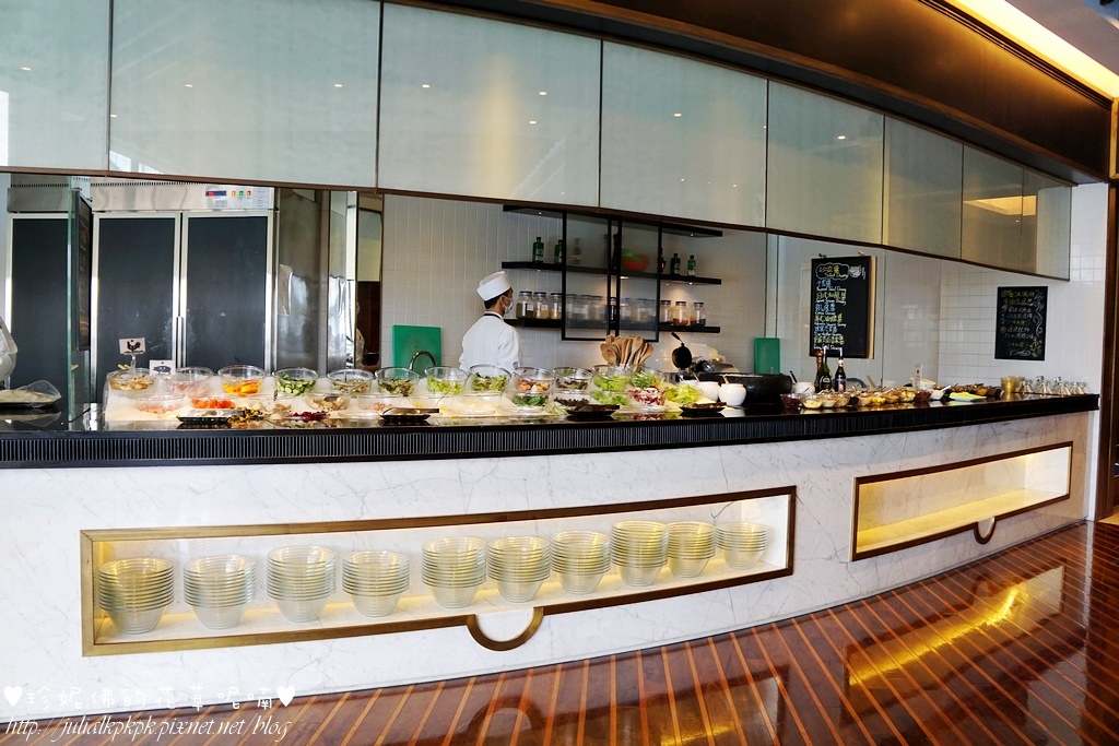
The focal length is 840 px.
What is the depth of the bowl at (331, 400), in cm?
319.2
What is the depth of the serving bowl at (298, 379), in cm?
360.0
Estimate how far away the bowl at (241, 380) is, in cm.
332.3
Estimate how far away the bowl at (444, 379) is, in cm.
359.3
